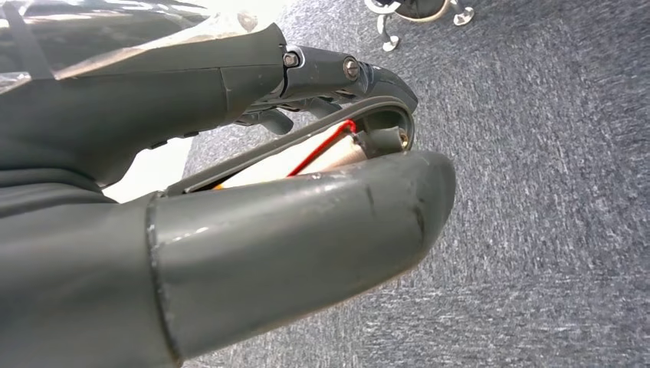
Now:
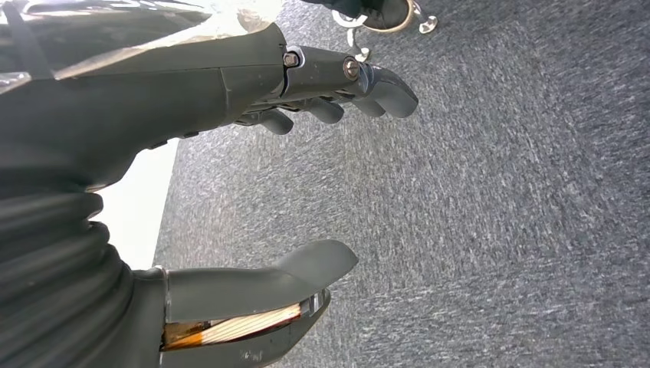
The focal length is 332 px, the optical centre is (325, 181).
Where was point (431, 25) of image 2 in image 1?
[466, 17]
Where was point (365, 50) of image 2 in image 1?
[394, 38]
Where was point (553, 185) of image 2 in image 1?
[580, 199]
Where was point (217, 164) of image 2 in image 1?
[234, 143]
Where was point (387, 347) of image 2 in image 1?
[390, 344]
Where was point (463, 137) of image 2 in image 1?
[489, 139]
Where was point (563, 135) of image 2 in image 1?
[598, 147]
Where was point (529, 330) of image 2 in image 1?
[537, 346]
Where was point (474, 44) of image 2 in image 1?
[511, 41]
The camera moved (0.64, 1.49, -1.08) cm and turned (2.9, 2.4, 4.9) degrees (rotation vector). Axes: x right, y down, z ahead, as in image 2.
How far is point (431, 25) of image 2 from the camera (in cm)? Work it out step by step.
In image 1: (466, 17)
Lens distortion: small
Corrected for the turn = (466, 17) rotated by (-2.9, -2.4, -4.9) degrees = (434, 29)
Disparity in y = 29 - 25 = 4 px, too small to triangulate
Depth by eye ≈ 82.5 cm
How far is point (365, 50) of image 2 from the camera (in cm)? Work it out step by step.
In image 1: (394, 38)
Lens distortion: small
Corrected for the turn = (394, 38) rotated by (-2.9, -2.4, -4.9) degrees = (367, 54)
Disparity in y = 54 - 50 = 4 px, too small to triangulate
Depth by eye ≈ 94.9 cm
